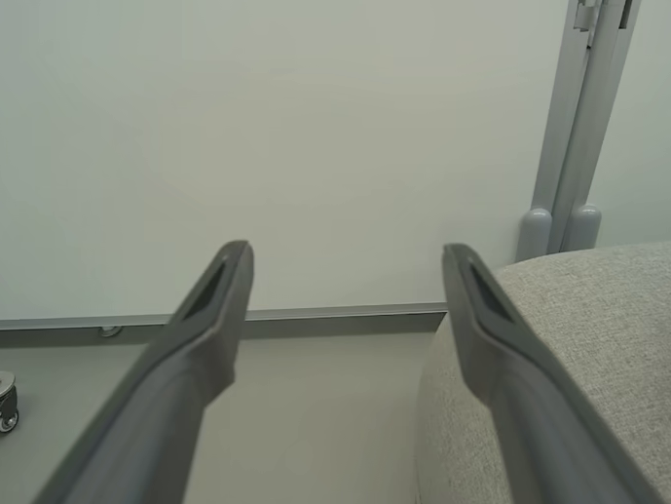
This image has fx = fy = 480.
[request] Could you estimate how far the point at [336, 466] is from the camera?
1) 12 in 2) 24 in
[reply] 2)
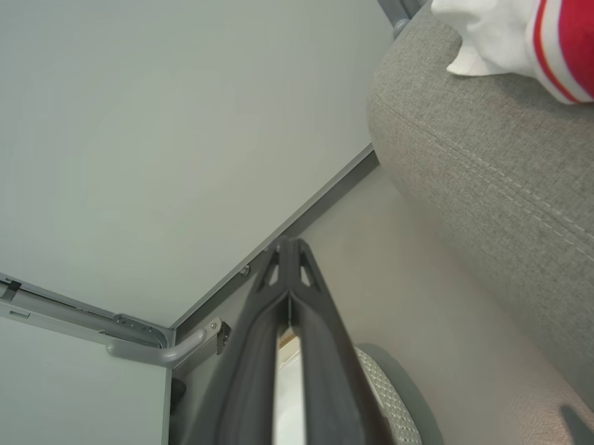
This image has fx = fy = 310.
[request] Could you estimate how far the point at [299, 125] is from the camera?
1) 43 in 2) 25 in
[reply] 2)
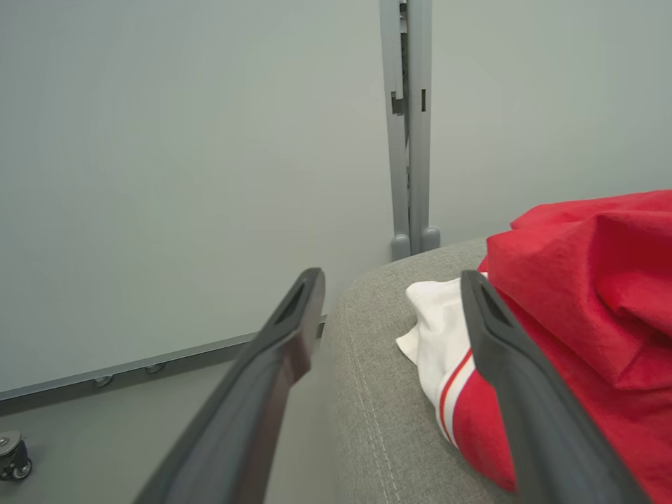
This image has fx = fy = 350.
[request] Could you estimate how far the point at [358, 150] is from the camera?
1) 108 in 2) 23 in 3) 50 in
[reply] 2)
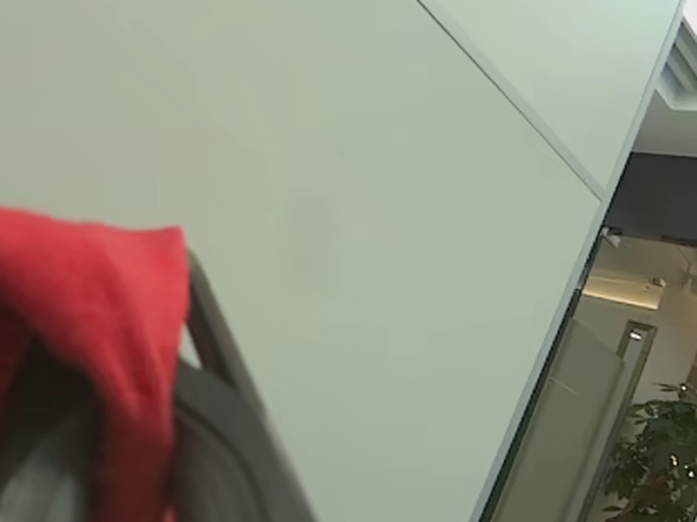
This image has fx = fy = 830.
[request] Could you estimate how far the point at [435, 150] is from the camera?
1) 13 in 2) 23 in 3) 40 in
[reply] 3)
